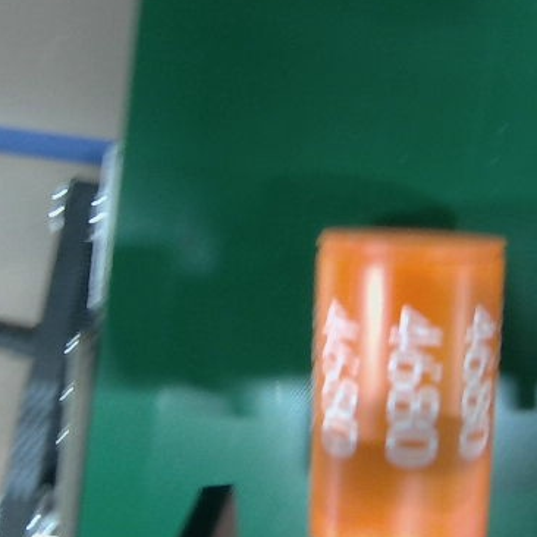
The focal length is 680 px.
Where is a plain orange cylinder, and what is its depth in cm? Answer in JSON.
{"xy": [410, 298], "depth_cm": 15.3}
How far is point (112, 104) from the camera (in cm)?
25.5
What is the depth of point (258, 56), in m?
0.181
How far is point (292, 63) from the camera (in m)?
0.181
